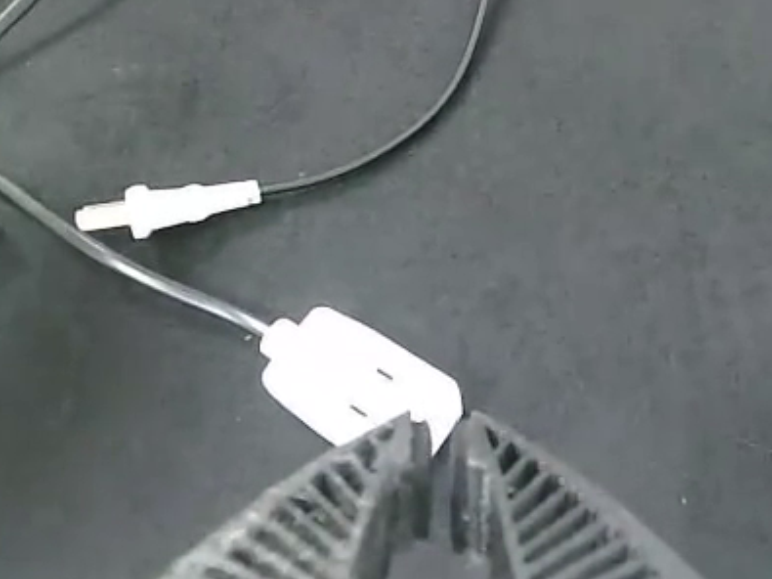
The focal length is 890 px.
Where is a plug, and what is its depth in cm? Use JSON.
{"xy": [335, 372], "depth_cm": 23.4}
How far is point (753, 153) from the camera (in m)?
0.273
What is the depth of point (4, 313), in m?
0.265
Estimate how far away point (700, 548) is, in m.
0.230
